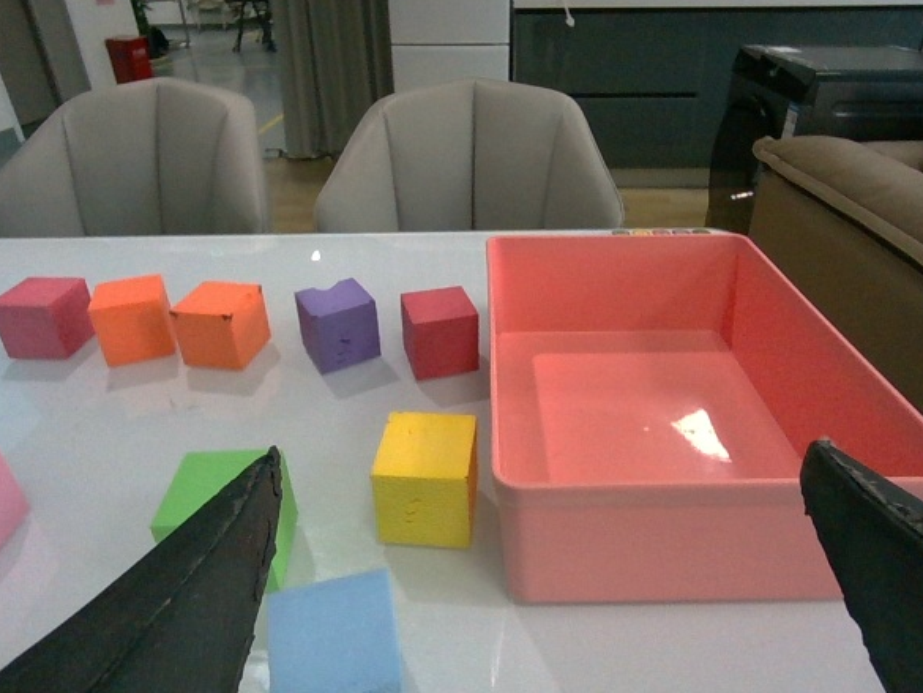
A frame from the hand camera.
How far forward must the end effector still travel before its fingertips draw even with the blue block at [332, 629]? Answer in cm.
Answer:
10.3
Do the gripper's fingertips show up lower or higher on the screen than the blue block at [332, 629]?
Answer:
higher
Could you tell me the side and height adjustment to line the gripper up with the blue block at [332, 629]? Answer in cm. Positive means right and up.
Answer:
-7.0, -19.8
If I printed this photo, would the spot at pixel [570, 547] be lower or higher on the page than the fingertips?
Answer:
lower
